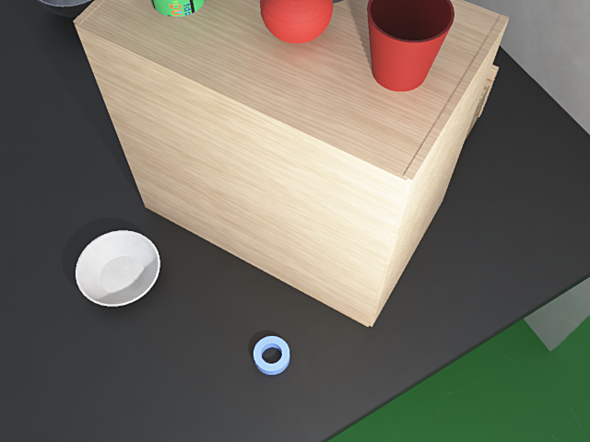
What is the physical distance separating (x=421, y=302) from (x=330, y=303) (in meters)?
0.147

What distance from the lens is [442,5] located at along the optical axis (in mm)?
695

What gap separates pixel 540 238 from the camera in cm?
112.6

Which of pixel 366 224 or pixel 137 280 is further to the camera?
pixel 137 280

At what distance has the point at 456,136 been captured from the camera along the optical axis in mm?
879

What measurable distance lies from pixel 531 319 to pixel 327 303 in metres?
0.880

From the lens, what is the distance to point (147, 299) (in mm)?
1073

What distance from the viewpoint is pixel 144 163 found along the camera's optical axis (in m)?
1.008

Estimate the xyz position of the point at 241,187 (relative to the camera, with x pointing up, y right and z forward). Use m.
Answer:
(0.045, -0.071, 0.896)

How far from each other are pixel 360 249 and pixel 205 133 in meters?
0.243

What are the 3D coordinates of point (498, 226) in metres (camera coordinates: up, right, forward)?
(-0.009, 0.344, 1.137)

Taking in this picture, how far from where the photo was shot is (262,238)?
0.997m

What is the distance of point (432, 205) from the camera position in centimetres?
103.2

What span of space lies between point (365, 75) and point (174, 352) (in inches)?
20.83

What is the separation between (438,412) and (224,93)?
117.6 centimetres

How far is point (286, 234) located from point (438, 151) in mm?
263

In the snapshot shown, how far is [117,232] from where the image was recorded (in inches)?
43.07

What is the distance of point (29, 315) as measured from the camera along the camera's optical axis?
1061mm

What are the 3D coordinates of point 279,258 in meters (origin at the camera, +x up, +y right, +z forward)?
(-0.057, -0.023, 1.020)

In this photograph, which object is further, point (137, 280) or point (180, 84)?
point (137, 280)
